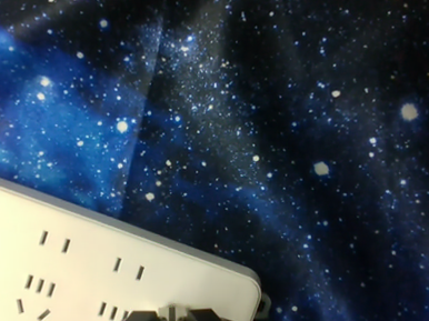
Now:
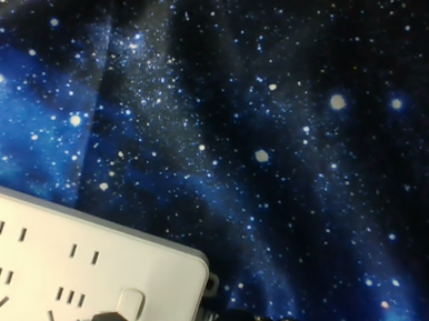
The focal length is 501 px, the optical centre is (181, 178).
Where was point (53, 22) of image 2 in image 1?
[103, 24]
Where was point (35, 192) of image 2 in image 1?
[79, 201]
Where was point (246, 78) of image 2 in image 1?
[306, 83]
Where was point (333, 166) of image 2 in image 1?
[403, 182]
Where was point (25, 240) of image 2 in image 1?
[67, 251]
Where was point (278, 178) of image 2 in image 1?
[339, 193]
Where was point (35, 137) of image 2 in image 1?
[80, 143]
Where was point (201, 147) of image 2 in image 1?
[255, 157]
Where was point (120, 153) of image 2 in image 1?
[168, 162]
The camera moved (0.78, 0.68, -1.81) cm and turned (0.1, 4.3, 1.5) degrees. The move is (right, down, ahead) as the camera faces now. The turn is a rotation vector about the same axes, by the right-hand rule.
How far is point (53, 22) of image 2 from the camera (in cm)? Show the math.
In image 1: (103, 24)
Lens distortion: small
With the camera's turn undone = (103, 24) rotated by (-0.1, -4.3, -1.5) degrees = (60, 25)
Parallax in x = 60 - 53 = 7 px, too small to triangulate
Depth ~ 29.1 cm
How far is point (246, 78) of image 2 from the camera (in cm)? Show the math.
In image 1: (306, 83)
Lens distortion: small
With the camera's turn undone = (306, 83) rotated by (-0.1, -4.3, -1.5) degrees = (264, 83)
Parallax in x = 264 - 246 = 18 px
Pixels from centre = 264 - 181 = 83 px
Depth = (focal length * move right - pixels from centre * move ahead) / parallax = (501 * 0.78 - 83 * (-1.81)) / 18 = (390.78 - (-150.23)) / 18 = 541.01 / 18 = 30.1 cm
